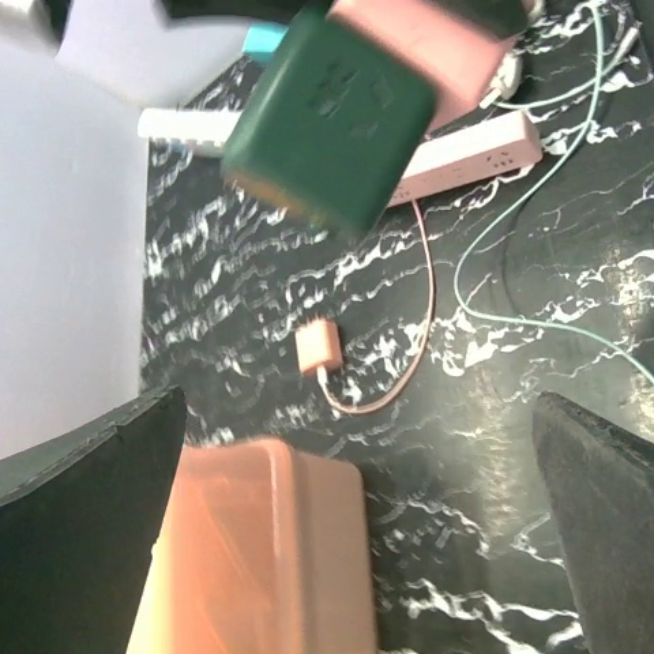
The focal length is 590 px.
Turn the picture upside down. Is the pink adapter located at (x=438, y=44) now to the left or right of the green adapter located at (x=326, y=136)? left
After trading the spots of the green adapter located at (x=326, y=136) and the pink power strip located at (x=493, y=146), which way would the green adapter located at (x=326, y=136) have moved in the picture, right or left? right
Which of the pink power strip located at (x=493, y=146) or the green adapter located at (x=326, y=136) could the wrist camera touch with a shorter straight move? the green adapter
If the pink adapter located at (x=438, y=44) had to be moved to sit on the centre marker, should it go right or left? left
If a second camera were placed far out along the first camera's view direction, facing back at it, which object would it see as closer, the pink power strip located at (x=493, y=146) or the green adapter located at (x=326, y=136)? the pink power strip
